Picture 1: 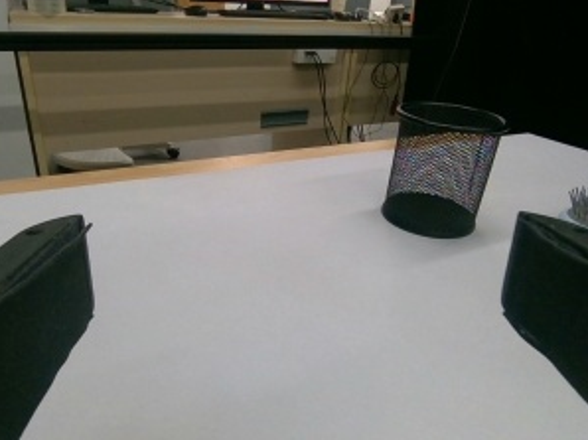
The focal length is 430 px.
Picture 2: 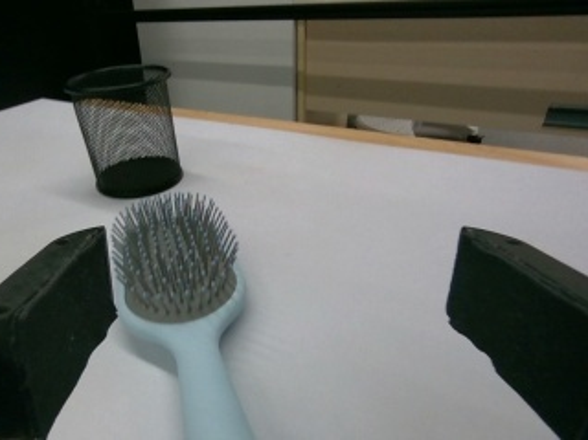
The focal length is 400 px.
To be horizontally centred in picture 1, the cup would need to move left.
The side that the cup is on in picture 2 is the left.
